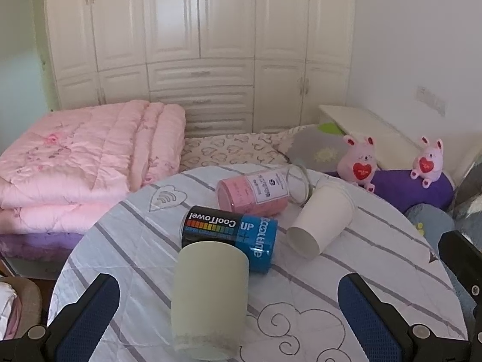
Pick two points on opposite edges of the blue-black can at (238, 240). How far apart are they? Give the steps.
True size: about 10.6 cm
Endpoints: (181, 230), (273, 247)
Size in pixels = sqrt((273 - 181)^2 + (247 - 230)^2) = 94 px
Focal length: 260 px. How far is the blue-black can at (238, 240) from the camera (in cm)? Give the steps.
Distance = focal length * true size / size in pixels = 260 * 10.6 / 94 = 29.3 cm
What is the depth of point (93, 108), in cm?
137.8
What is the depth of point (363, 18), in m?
1.377
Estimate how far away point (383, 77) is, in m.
1.367
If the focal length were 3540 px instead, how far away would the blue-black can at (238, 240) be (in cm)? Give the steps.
Distance = focal length * true size / size in pixels = 3540 * 10.6 / 94 = 399.2 cm
